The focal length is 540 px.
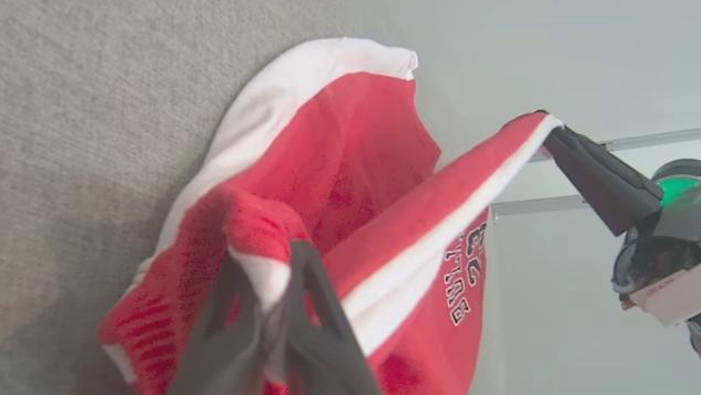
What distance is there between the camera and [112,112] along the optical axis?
148 mm

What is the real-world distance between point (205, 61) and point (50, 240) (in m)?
0.10

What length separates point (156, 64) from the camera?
0.17 m

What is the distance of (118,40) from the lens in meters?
0.15

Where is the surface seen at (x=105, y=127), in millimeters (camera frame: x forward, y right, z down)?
(144, -67, -20)

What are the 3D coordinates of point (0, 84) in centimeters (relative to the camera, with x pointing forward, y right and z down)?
(11.4, -7.9, -2.6)

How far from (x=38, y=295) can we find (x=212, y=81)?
110 millimetres

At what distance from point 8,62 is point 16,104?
0.01 metres

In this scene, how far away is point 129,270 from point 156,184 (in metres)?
0.03

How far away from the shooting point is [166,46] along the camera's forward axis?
17.8cm

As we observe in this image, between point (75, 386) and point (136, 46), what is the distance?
0.332ft

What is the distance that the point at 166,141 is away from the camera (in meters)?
0.17

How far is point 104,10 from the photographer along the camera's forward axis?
5.98 inches

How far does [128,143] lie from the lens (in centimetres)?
15.1

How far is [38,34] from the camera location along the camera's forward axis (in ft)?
0.42

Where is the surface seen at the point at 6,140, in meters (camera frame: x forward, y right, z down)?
(0.114, -0.077, -0.013)

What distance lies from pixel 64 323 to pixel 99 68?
0.232 ft

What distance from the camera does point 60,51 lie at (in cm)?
13.3
